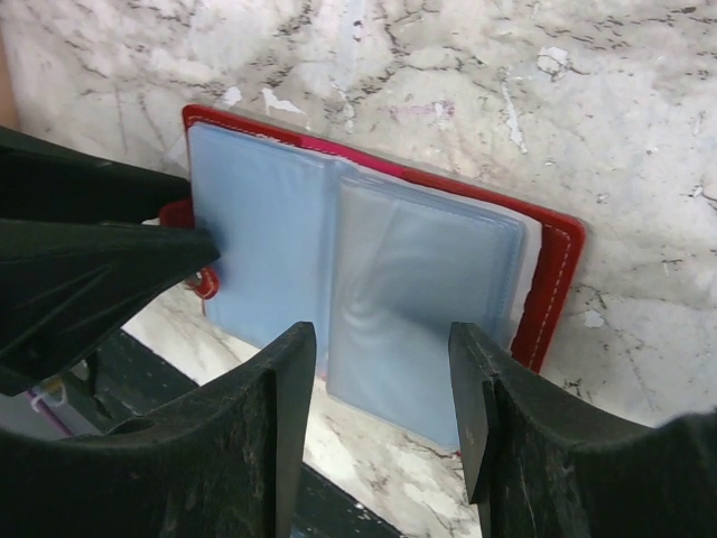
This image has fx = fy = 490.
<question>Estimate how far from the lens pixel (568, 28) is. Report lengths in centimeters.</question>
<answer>11.6</answer>
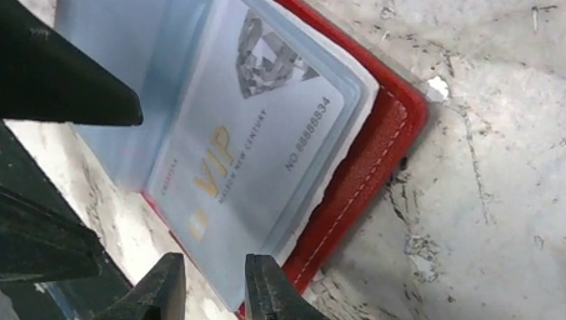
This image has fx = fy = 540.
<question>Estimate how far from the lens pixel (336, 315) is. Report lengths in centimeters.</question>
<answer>16.6</answer>
